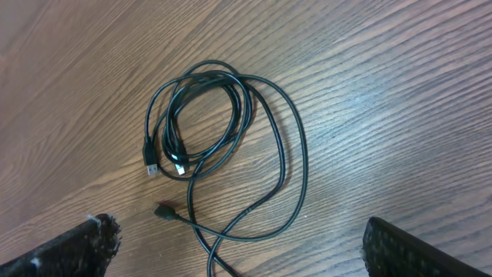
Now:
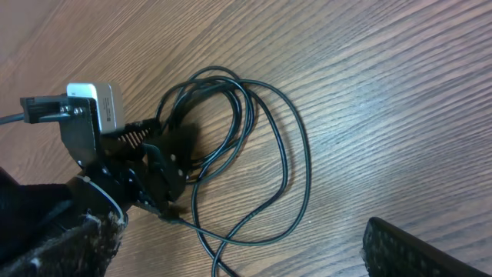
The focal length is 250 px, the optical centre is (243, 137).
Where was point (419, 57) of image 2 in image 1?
[414, 50]
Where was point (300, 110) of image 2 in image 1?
[296, 104]
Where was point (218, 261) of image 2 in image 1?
[214, 256]
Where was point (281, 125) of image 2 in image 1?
[278, 118]
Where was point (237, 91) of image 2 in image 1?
[235, 85]
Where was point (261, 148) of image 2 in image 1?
[257, 143]
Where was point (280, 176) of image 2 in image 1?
[276, 171]
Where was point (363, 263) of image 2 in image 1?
[359, 258]
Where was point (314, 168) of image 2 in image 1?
[310, 163]
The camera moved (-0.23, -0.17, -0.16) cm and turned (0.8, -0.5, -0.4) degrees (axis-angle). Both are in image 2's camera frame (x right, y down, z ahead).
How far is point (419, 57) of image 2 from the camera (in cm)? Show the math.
Same point in image 1: (414, 50)
Lens distortion: small
Without the rotation = (414, 50) rotated by (-0.8, 0.5, 0.4) degrees = (417, 55)
Parallax in x = 417 - 419 = -2 px, too small to triangulate
Estimated depth ≈ 20.9 cm
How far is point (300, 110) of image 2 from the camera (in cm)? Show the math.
Same point in image 1: (296, 104)
Lens distortion: small
Without the rotation = (296, 104) rotated by (-0.8, 0.5, 0.4) degrees = (298, 108)
Parallax in x = 298 - 300 = -2 px, too small to triangulate
Estimated depth ≈ 25.1 cm
